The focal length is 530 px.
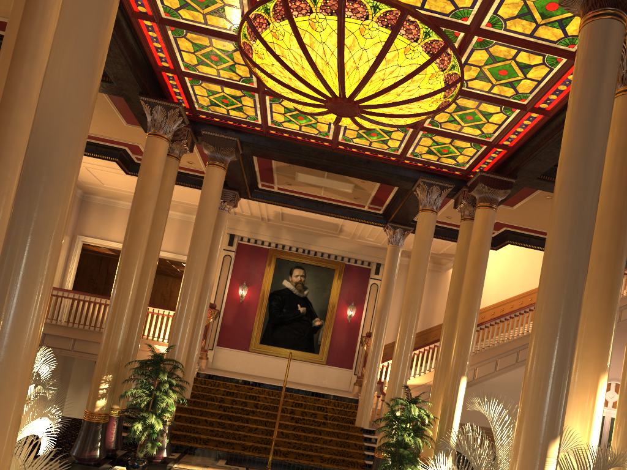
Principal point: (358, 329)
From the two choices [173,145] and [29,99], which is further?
[173,145]

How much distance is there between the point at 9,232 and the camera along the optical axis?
364 cm

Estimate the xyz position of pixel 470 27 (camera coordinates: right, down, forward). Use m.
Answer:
(1.23, -3.34, 5.89)

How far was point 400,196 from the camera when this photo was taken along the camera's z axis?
455 inches

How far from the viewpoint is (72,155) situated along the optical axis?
12.4 ft

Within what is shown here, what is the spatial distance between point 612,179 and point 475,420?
1010 centimetres

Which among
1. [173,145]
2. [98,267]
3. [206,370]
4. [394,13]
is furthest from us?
[98,267]

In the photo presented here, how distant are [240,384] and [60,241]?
987 centimetres

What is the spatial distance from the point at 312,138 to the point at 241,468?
6.28 metres

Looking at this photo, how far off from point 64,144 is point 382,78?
395 cm

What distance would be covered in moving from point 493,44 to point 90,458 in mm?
7851

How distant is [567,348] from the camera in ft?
13.3

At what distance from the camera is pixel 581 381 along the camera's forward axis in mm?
4993

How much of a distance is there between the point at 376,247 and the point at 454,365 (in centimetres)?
923

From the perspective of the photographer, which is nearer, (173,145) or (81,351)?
(173,145)

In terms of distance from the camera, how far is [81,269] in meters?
19.2

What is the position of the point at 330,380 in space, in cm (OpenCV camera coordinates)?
(-80, 166, 1750)

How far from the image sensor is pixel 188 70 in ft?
26.0

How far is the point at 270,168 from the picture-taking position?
453 inches

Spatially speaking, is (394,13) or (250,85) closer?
(394,13)

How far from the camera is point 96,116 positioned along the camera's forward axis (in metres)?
10.3

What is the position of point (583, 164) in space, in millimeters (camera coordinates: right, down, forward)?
(1764, -1290, 4164)

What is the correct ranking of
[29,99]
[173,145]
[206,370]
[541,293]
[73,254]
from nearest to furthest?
[541,293] < [29,99] < [173,145] < [206,370] < [73,254]
